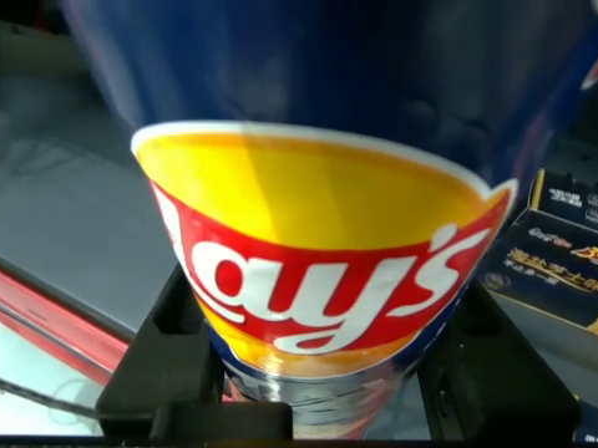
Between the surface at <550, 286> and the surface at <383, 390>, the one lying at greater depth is the surface at <550, 286>.
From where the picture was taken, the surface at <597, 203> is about 0.243 meters away.
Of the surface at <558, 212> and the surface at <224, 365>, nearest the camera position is the surface at <224, 365>.
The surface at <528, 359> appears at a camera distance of 0.075 meters.
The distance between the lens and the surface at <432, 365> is 0.087 meters.
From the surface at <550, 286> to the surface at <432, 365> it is 0.247 meters.
